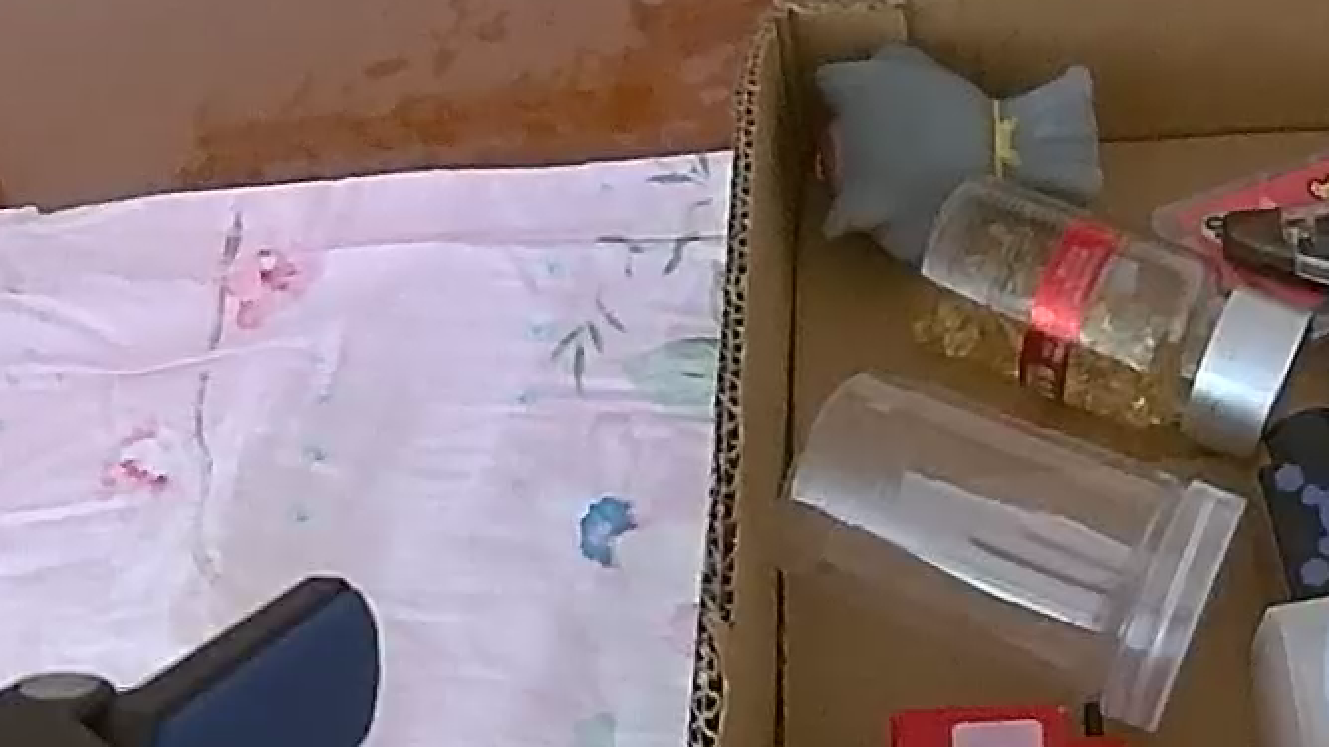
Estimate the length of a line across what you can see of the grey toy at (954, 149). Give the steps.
Actual span: about 6.9 cm
Endpoints: (829, 158), (1097, 140)
Span in the image = sqrt((1097 - 829)^2 + (158 - 140)^2) = 269 px
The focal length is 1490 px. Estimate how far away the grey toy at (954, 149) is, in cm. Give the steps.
Distance = focal length * actual span / span in the image = 1490 * 6.9 / 269 = 38.2 cm
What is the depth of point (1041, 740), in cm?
28.2
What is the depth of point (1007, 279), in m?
0.343
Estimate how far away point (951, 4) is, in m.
0.396
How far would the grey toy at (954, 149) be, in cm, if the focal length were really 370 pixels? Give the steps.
Distance = focal length * actual span / span in the image = 370 * 6.9 / 269 = 9.5 cm
